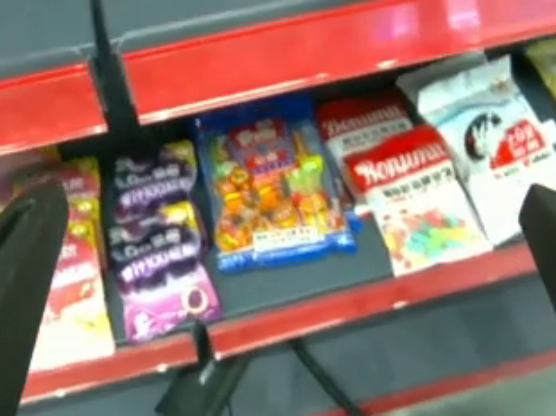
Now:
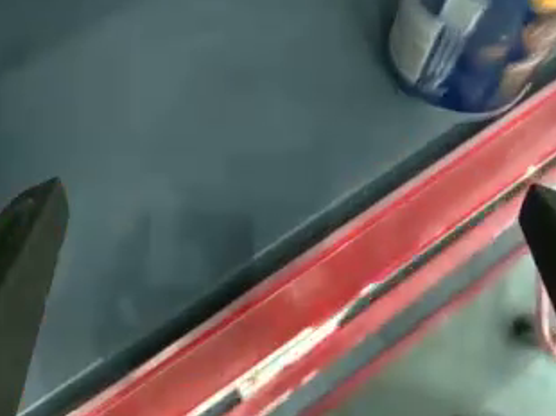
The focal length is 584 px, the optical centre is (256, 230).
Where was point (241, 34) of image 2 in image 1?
out of view
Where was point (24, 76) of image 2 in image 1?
out of view
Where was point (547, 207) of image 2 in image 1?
on the gripper
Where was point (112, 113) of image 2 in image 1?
out of view
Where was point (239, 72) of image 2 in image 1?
out of view
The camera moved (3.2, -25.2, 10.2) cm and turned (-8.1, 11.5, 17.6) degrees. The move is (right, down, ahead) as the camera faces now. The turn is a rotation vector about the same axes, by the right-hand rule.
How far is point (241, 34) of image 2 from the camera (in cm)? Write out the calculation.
Match in image 1: out of view, so can't triangulate
Depth by eye ≈ 26.6 cm
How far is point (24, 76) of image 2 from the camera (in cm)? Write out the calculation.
Match in image 1: out of view, so can't triangulate
Depth by eye ≈ 25.8 cm
